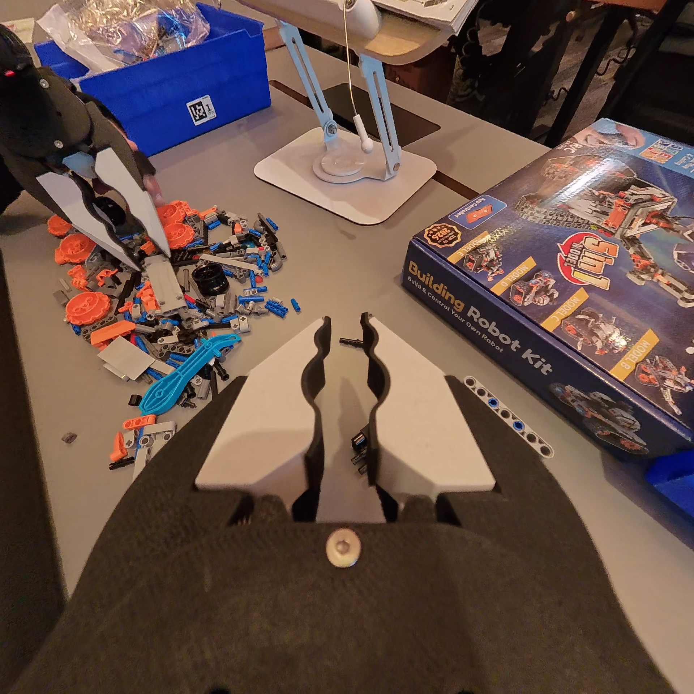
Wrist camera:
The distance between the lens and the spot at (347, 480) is 21.1 cm.
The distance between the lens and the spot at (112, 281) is 31.8 cm.
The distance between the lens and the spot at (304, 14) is 25.1 cm.
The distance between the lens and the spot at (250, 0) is 30.1 cm.
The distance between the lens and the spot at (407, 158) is 41.7 cm.
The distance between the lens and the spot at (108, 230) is 28.9 cm.
